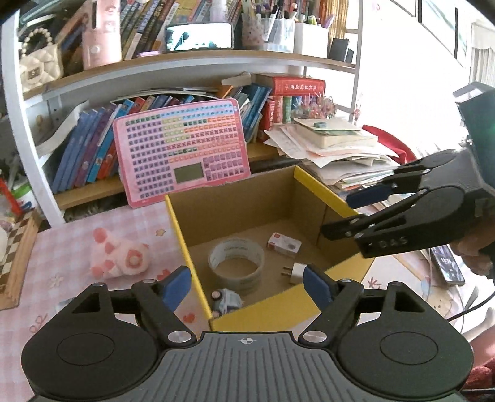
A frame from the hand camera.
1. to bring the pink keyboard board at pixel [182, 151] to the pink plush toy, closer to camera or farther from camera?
Closer.
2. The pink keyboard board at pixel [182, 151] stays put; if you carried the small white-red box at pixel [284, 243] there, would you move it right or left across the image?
Left.
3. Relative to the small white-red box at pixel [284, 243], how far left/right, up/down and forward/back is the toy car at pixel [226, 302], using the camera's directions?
Left: 89 mm, down: 59 mm, back: 121 mm.
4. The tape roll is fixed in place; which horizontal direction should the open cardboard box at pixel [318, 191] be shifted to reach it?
Left.
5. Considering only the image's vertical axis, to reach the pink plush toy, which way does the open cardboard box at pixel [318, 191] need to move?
Down.
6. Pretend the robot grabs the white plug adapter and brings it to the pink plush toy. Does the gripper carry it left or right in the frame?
Left.
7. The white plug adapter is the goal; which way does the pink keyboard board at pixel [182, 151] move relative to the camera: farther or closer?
Closer.
